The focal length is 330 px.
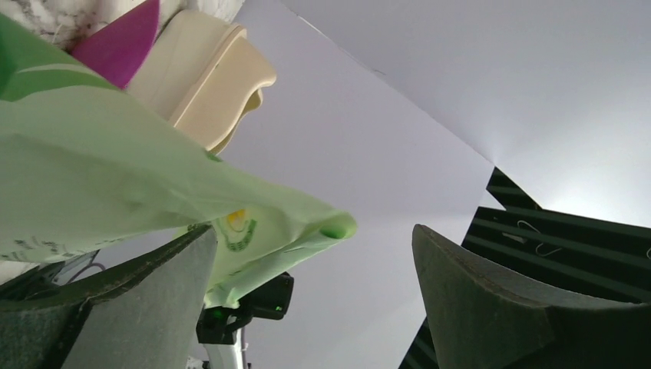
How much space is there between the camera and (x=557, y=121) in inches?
29.74

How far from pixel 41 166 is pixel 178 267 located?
9.0 cm

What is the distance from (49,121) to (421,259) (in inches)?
6.66

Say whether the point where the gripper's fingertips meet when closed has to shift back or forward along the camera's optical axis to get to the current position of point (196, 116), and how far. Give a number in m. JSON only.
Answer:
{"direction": "forward", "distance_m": 0.310}

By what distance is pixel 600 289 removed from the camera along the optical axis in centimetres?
153.6

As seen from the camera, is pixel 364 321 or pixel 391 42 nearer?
pixel 391 42

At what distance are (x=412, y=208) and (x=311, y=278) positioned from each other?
381 millimetres

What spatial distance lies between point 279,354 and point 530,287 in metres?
1.002

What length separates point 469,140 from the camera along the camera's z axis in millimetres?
1069

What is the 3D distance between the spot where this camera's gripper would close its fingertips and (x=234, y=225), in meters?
0.054

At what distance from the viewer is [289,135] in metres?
0.942

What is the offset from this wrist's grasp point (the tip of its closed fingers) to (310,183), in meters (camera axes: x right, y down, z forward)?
(-0.045, -0.033, 0.818)

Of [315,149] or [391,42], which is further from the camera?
[315,149]

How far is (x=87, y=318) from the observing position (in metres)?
0.068

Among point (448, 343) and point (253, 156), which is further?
point (253, 156)

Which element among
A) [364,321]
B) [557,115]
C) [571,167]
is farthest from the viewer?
[364,321]

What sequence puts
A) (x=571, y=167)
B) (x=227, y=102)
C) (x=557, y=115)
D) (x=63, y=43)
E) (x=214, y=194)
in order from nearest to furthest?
(x=214, y=194)
(x=63, y=43)
(x=227, y=102)
(x=557, y=115)
(x=571, y=167)

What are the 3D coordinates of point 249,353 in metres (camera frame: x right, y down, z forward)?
(-0.221, 0.461, 0.926)

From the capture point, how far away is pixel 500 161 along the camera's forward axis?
1.069 metres

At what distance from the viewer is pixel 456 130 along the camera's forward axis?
106.1 cm

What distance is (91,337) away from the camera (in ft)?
0.229

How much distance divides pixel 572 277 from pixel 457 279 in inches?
79.71

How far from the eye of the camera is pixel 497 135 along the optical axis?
3.119ft

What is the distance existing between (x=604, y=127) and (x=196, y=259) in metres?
0.868

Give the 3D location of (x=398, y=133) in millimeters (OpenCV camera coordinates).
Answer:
(216, -170, 1027)

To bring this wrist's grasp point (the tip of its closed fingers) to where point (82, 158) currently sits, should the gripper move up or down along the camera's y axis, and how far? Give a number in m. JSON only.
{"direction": "up", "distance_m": 0.032}

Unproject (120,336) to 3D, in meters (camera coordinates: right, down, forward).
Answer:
(-0.050, 0.036, 0.079)
